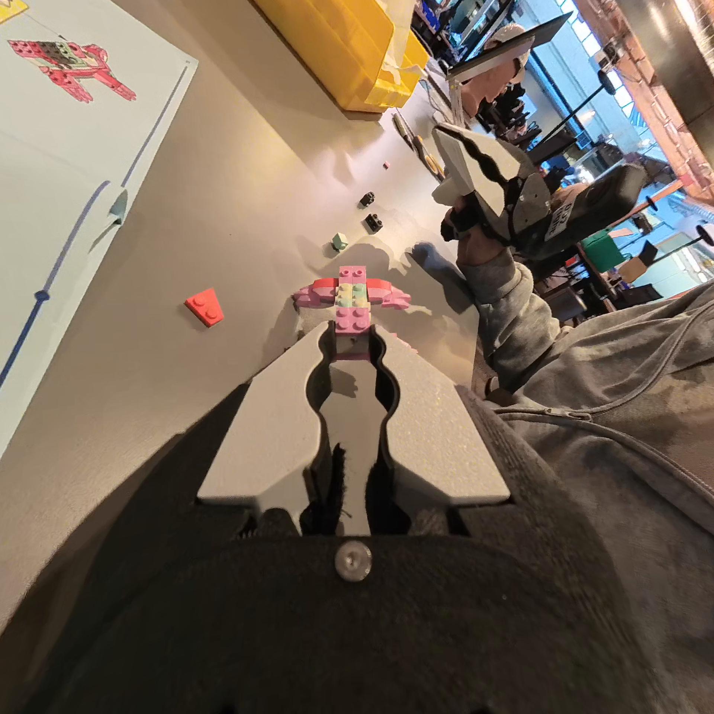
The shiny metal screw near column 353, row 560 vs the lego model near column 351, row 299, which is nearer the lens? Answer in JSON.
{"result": "shiny metal screw"}
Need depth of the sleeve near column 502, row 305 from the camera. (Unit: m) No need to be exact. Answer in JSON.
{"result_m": 0.39}
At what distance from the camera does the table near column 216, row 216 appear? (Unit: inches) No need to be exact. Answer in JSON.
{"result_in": 7}
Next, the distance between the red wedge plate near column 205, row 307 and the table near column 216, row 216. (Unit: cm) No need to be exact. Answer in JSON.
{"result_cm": 7}
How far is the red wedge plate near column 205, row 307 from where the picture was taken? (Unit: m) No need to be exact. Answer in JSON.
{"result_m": 0.15}
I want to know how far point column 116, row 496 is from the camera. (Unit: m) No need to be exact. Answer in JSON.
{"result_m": 0.10}
